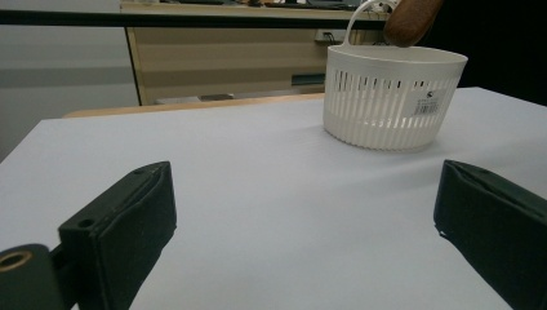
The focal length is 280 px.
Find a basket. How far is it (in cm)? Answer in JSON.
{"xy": [392, 83], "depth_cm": 28.3}
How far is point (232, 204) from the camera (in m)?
0.23
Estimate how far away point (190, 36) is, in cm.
128.8
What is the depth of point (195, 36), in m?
1.30
